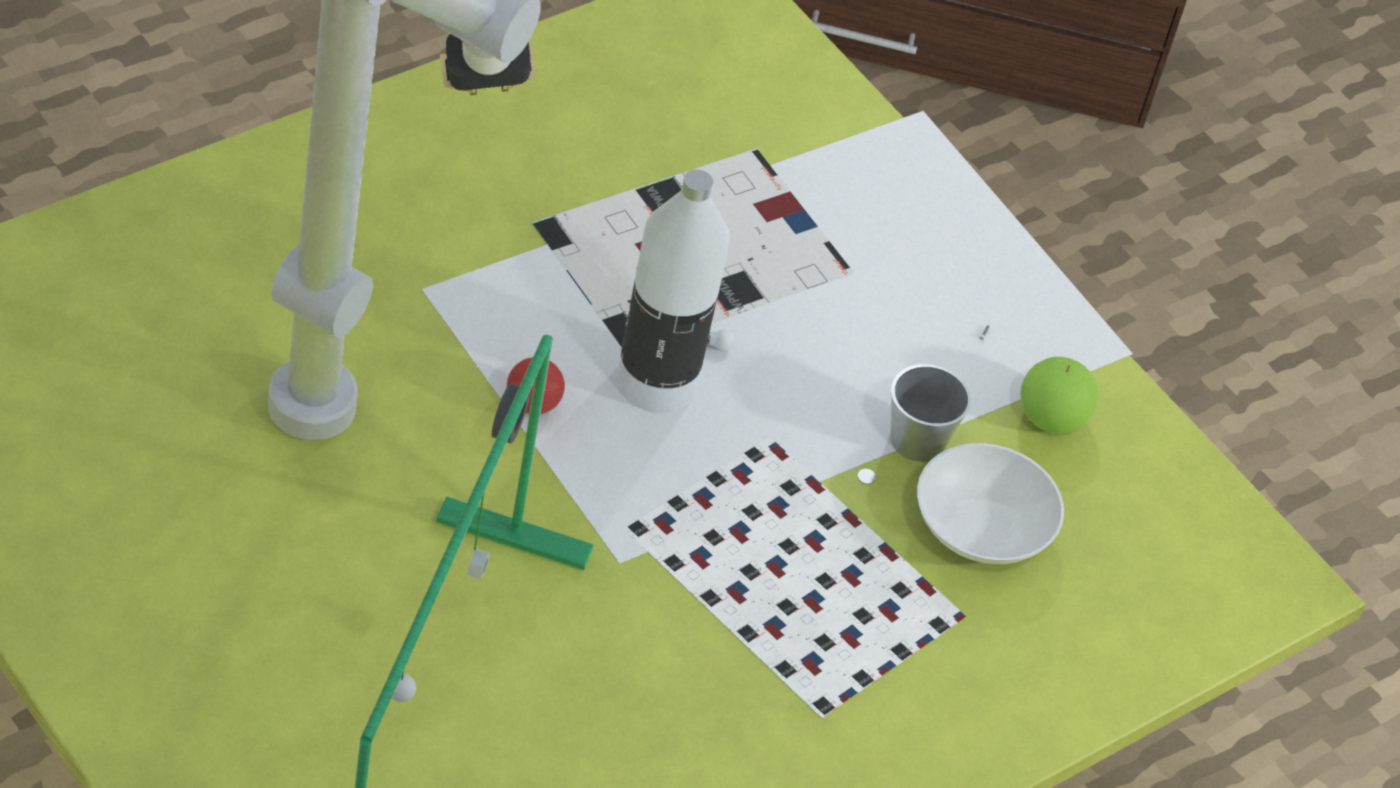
How much more distant than the ball at (x=404, y=689) is the bowl at (x=990, y=503)? Give it in centimetres. Leave out the unit.
58
How much more distant than the cup at (x=926, y=410) is pixel (x=1283, y=701)? Give it in centimetres. Leave out the unit.
68
How much more distant than the bulb at (x=721, y=339) is pixel (x=879, y=54)? Give it in centimetres. Leave out the unit.
129
How much more distant than pixel (x=111, y=426) is pixel (x=1068, y=270)? Give it in centimetres. Leave out the unit.
127
Guess how far pixel (x=608, y=754) is from the lens. Give it in centimetres. Leave out the unit.
330
